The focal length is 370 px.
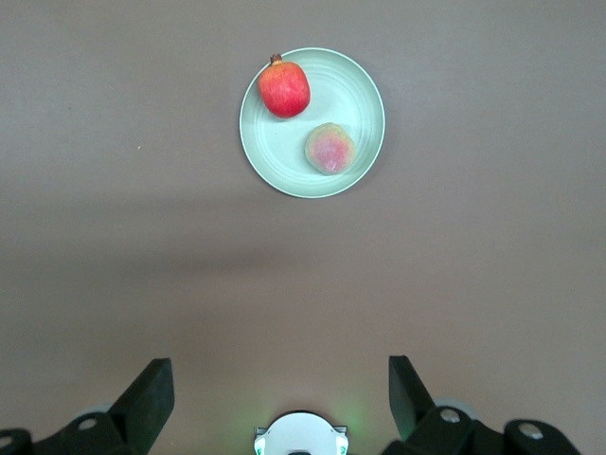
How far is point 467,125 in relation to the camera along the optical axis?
1.939 feet

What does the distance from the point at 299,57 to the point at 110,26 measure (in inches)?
11.58

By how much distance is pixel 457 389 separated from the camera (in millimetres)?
714

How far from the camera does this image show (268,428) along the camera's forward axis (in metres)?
0.734

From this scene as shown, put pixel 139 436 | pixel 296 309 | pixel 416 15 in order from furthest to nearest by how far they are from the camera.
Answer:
pixel 296 309 → pixel 416 15 → pixel 139 436

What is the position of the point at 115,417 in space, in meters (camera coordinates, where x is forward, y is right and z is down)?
(0.111, -0.058, 0.058)

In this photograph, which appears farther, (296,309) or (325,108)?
(296,309)

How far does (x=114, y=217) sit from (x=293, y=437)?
0.514m

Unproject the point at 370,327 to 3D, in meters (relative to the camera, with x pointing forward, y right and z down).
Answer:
(0.681, 0.122, 0.183)

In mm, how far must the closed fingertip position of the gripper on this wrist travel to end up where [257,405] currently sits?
635

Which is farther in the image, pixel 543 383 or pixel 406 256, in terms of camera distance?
pixel 543 383

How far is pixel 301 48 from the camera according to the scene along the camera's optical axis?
1.792 feet

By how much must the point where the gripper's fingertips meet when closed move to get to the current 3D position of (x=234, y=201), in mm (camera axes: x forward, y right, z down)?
(459, -109, -106)

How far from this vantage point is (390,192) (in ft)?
2.031

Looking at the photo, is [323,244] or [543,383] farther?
[543,383]

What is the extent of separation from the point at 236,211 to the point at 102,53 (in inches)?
12.58

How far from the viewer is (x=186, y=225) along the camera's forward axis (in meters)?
0.633

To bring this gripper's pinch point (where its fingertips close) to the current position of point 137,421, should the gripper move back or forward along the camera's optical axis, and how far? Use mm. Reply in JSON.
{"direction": "back", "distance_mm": 46}

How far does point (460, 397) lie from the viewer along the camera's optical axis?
2.360 ft

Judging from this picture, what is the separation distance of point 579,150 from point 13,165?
0.940 meters

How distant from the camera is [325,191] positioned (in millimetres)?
600

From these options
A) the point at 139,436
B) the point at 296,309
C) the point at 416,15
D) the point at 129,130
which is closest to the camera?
the point at 139,436

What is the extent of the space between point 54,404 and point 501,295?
888 mm

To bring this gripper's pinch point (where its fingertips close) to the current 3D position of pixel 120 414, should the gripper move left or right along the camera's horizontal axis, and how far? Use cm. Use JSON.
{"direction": "left", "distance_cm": 4.6}

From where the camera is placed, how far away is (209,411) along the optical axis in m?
0.727

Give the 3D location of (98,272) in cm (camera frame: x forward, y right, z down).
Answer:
(65.4, -37.1, 7.8)

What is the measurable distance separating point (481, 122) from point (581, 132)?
0.167 metres
